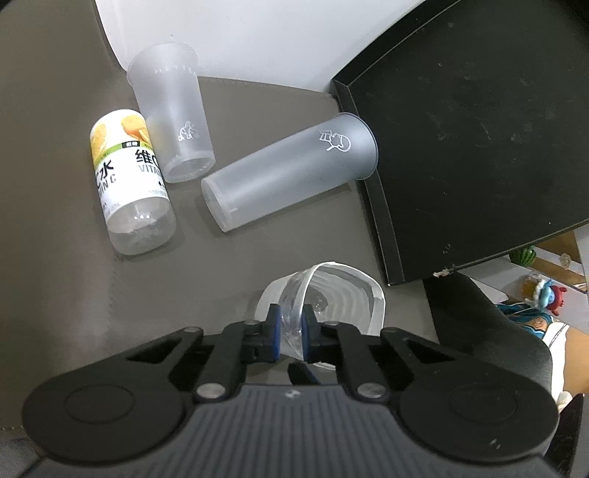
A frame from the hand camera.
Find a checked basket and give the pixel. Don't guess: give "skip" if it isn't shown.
skip

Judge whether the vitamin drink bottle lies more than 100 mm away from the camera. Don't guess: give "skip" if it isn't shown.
Yes.

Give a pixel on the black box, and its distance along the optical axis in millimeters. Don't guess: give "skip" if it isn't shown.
(x=479, y=140), 241 mm

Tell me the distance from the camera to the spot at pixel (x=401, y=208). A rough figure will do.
About 332 mm.

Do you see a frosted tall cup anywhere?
Yes.

